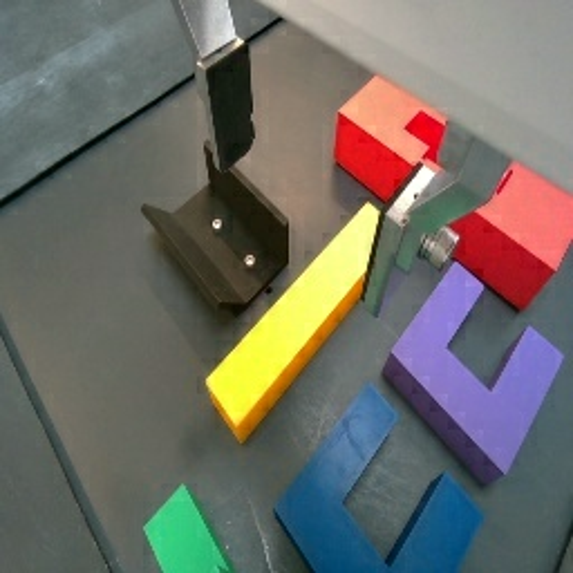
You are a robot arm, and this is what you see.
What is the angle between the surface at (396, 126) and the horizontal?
approximately 0°

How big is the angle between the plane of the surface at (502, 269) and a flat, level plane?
approximately 90°

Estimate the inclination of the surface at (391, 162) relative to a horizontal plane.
approximately 89°

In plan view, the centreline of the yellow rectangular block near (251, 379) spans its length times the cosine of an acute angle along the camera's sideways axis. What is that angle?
approximately 45°

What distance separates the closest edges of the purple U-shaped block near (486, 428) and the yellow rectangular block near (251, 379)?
approximately 45 mm

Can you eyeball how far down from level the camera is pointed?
approximately 56°

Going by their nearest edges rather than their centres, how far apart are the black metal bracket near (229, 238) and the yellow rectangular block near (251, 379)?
approximately 31 mm

